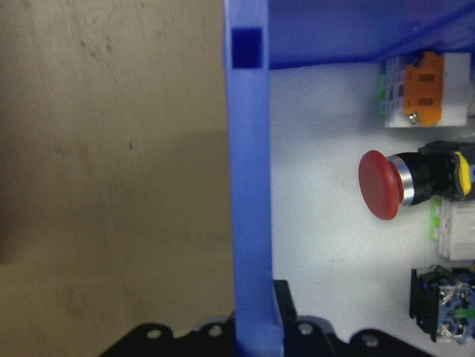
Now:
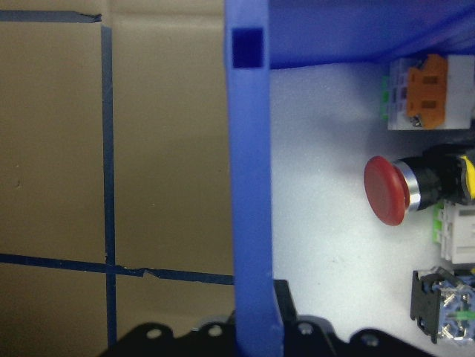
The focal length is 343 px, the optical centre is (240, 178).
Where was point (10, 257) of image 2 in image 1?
out of view
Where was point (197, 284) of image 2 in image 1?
out of view
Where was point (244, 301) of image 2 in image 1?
on the gripper
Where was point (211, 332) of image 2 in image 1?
on the gripper
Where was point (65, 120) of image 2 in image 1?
out of view
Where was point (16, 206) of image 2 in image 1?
out of view
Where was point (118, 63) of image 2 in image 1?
out of view
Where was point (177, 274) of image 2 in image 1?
out of view
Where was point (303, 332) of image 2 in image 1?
on the gripper
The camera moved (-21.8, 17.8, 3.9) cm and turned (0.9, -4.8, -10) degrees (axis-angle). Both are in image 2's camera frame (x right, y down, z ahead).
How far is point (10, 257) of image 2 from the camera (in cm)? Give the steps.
Same point in image 1: out of view, so can't triangulate
Depth by eye ~ 35.8 cm
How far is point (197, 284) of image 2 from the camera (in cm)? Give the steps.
Same point in image 1: out of view, so can't triangulate
Depth by eye ~ 33.8 cm
